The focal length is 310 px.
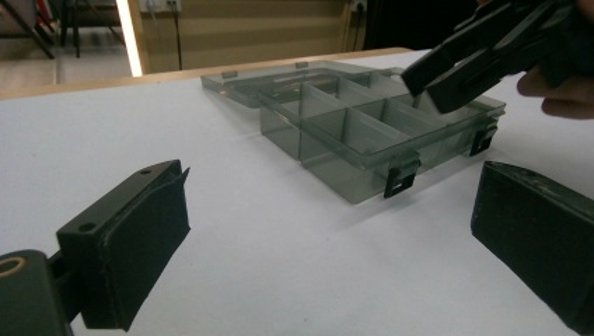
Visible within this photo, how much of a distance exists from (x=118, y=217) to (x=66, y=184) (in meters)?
0.191

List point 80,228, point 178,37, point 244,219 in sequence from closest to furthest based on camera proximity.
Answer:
point 80,228 → point 244,219 → point 178,37

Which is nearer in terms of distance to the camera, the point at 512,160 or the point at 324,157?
the point at 324,157

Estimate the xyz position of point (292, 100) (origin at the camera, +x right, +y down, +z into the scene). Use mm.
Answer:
(-5, -66, 294)

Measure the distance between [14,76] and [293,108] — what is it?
2.855 metres

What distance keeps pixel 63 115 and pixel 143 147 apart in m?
0.106

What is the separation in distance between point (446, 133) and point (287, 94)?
0.463ft

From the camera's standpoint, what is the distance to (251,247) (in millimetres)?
177

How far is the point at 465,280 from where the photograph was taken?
0.553 ft

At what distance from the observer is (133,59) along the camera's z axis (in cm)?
166.3

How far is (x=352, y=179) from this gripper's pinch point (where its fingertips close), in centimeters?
9.2

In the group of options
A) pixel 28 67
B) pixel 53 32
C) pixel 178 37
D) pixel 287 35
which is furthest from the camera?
pixel 53 32

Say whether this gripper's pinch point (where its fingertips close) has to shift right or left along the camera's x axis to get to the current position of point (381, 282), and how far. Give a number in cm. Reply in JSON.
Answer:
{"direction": "right", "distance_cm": 3.6}

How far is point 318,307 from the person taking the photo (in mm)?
149

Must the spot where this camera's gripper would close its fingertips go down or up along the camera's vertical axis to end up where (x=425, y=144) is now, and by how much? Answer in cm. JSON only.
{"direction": "up", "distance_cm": 2.4}

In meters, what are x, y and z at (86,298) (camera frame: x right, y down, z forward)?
(-0.042, 0.026, 0.061)

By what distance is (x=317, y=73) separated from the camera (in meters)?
0.451

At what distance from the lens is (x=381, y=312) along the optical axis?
0.490 feet

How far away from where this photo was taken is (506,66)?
17.0cm

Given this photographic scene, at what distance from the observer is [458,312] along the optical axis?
0.499 ft

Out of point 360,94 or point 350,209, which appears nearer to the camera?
point 350,209

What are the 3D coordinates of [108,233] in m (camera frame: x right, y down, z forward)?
(-0.037, 0.013, 0.059)

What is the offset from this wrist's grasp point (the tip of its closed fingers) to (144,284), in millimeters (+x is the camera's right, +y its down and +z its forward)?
(-45, 20, -42)

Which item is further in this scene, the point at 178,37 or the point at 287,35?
the point at 287,35

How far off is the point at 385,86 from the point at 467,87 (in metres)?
0.162

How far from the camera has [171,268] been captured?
16.1 cm

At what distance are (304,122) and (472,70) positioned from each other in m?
0.110
